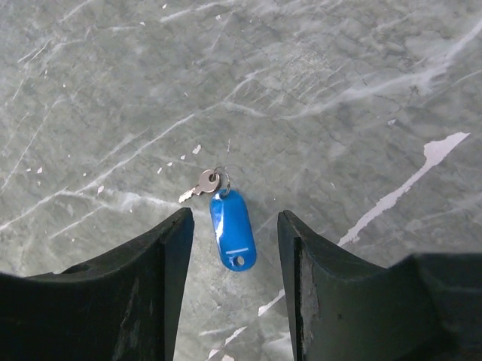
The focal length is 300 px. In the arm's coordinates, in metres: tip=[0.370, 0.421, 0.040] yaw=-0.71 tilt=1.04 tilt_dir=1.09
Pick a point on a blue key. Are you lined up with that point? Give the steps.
Blue key: at (230, 217)
Going straight down, the gripper lands at: (257, 212)
Error right in the picture ≈ -0.014 m
Error up in the picture ≈ -0.003 m
Picture right, in the arm's axes = (cos(yaw), sin(yaw)) = (cos(-0.71), sin(-0.71)) = (0.758, -0.652)
Picture up, in the arm's axes = (-sin(yaw), cos(yaw)) = (0.652, 0.758)
Move = error right × picture right + error up × picture up = -0.014 × (0.758, -0.652) + (-0.003) × (0.652, 0.758) = (-0.013, 0.007) m
Goal = tip + move = (0.370, 0.421) + (-0.013, 0.007) = (0.357, 0.428) m
Distance to move = √((-0.013)² + 0.007²) = 0.015 m
Lined up (within 0.02 m)? 0.015 < 0.02, so yes
